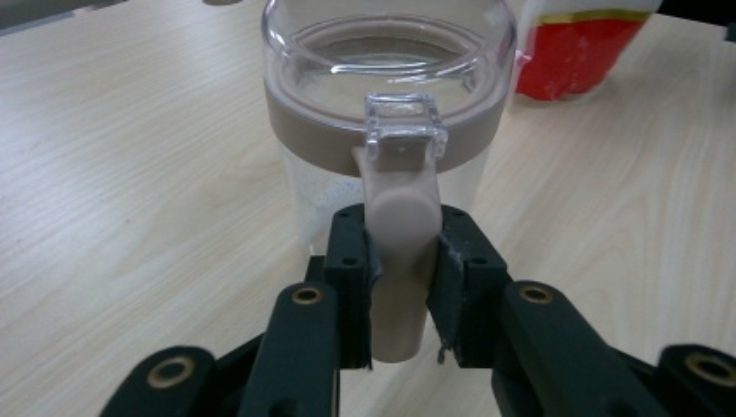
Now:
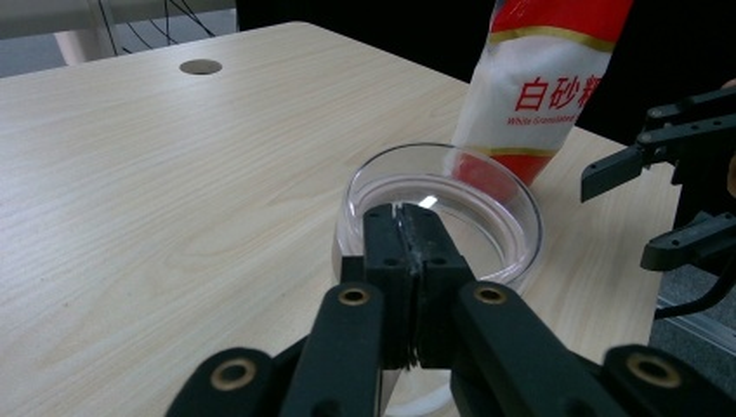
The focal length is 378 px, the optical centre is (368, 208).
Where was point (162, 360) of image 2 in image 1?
[232, 265]
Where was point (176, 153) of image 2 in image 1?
[213, 77]
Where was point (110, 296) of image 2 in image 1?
[168, 210]
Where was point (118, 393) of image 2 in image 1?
[193, 297]
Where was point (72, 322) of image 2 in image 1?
[135, 235]
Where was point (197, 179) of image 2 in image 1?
[239, 99]
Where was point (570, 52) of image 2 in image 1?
out of view
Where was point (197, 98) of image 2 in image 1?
[225, 26]
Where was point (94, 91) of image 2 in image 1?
[121, 30]
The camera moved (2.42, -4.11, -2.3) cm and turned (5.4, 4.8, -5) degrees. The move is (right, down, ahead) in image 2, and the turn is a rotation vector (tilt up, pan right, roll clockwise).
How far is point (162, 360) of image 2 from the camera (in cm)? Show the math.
In image 1: (232, 265)
Lens distortion: small
Without the rotation = (232, 265) rotated by (-5.4, -4.8, 5) degrees = (186, 291)
Parallax in y = 291 − 360 = -69 px
Pixels from centre = 291 − 208 = 83 px
Depth = (focal length × move down − pixels from centre × move ahead) / parallax = (378 × (-4.11) − 83 × (-2.3)) / (-69) = (-1553.58 − (-190.9)) / (-69) = -1362.68 / (-69) = 19.7 cm
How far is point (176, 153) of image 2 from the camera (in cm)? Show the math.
In image 1: (213, 77)
Lens distortion: small
Without the rotation = (213, 77) rotated by (-5.4, -4.8, 5) degrees = (191, 97)
Parallax in y = 97 − 153 = -56 px
Pixels from centre = 97 − 208 = -111 px
Depth = (focal length × move down − pixels from centre × move ahead) / parallax = (378 × (-4.11) − (-111) × (-2.3)) / (-56) = (-1553.58 − 255.3) / (-56) = -1808.88 / (-56) = 32.3 cm
